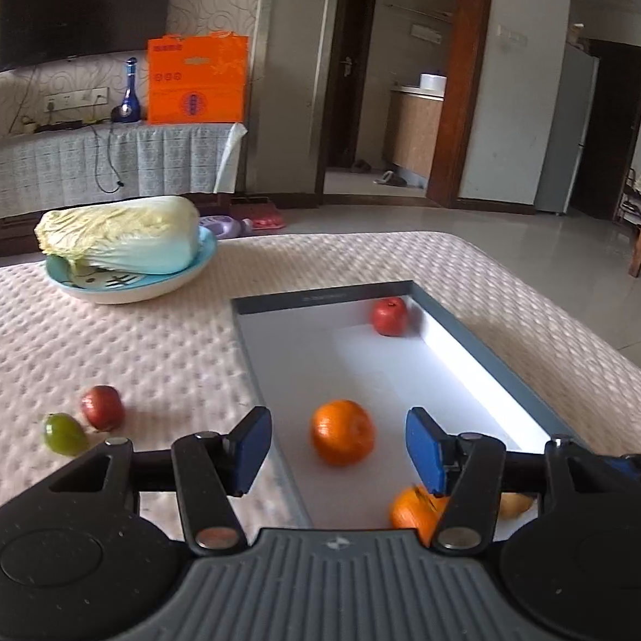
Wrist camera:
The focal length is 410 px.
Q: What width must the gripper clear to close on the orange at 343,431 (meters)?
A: 0.038
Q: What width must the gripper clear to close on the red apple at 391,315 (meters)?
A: 0.034
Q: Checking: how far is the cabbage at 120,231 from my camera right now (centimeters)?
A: 36.8
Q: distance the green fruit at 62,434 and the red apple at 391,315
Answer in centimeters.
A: 27.4
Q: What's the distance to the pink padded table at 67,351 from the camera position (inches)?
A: 11.7
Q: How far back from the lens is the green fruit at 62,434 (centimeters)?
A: 20.5
